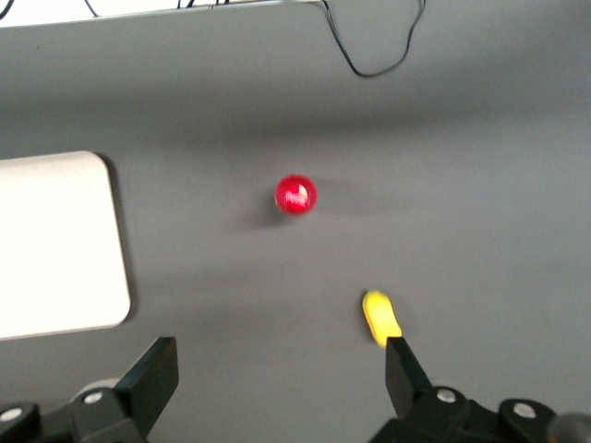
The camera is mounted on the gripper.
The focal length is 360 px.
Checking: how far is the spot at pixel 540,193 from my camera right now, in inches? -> 21.9 inches.
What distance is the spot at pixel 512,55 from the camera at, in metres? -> 0.535 metres.
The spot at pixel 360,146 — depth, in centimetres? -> 54.0 centimetres.
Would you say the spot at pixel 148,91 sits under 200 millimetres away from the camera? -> No.
